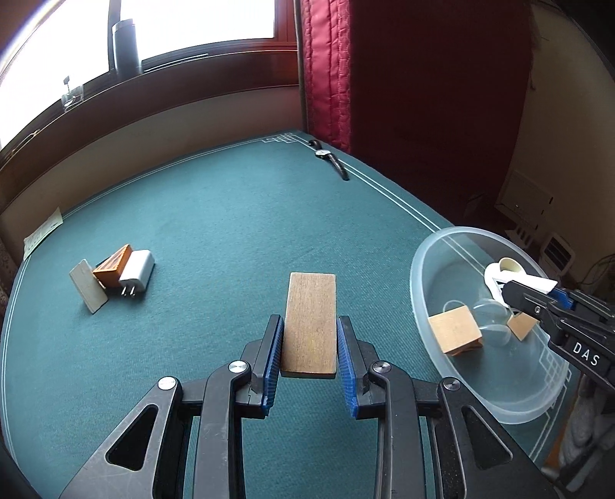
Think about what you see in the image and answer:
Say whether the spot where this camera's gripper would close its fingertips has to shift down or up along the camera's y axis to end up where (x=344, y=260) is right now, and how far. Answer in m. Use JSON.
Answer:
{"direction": "up", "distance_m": 0.034}

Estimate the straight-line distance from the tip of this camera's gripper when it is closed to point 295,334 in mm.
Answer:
20

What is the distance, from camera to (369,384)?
0.242ft

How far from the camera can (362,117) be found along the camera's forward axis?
0.397m

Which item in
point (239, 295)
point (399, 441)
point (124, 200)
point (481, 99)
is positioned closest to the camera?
point (399, 441)

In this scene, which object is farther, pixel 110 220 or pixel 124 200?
pixel 124 200

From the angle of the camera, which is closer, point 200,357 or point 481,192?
point 200,357

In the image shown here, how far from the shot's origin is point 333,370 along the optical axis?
3.95 inches

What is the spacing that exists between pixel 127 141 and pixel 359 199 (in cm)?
53.7

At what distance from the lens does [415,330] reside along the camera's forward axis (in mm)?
189

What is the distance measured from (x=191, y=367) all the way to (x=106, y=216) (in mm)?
348

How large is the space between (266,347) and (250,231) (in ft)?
0.665

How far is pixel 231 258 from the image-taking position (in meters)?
0.244

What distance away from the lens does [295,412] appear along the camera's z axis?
14.4cm

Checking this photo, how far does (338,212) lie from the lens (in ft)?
0.989

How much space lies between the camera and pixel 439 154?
1.891 ft

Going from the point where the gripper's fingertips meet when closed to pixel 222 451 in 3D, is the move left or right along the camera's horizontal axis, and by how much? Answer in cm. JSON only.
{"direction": "left", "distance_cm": 2.1}

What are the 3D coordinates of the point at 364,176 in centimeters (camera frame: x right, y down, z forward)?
(9.6, -14.1, 37.6)

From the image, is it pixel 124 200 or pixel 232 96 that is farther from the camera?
pixel 232 96

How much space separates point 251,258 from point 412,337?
0.578 feet

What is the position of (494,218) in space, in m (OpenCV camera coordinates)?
(1.543, -0.343, 1.484)

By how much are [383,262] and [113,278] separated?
0.977 ft

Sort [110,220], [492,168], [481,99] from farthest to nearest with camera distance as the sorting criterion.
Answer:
[492,168]
[481,99]
[110,220]

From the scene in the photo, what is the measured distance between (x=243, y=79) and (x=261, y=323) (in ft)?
1.880

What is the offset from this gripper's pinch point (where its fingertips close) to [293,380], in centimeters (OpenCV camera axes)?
(-1.0, 5.5, 3.0)

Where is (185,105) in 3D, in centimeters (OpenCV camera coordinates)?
(-28.9, -36.5, 41.5)

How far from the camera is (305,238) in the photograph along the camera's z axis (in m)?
0.267
